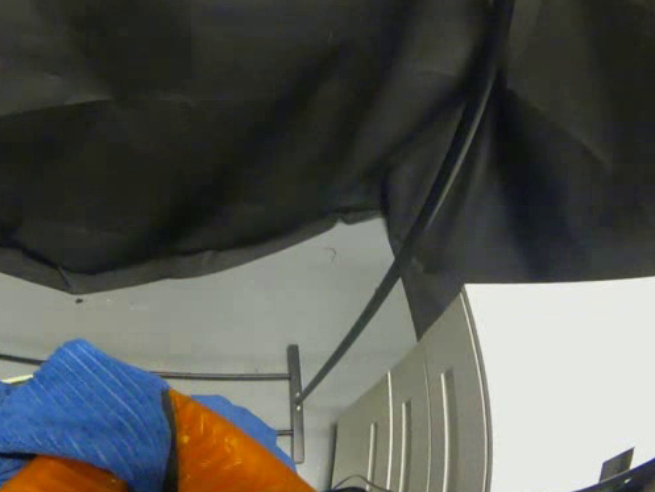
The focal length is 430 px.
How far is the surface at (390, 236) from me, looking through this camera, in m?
1.357 metres
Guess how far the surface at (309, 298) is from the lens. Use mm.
1178 millimetres
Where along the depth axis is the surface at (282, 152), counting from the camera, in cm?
100.8 centimetres
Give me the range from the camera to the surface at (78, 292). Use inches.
37.9 inches
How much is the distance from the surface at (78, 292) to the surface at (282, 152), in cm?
67.7 centimetres
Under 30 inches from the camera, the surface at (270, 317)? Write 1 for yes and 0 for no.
0
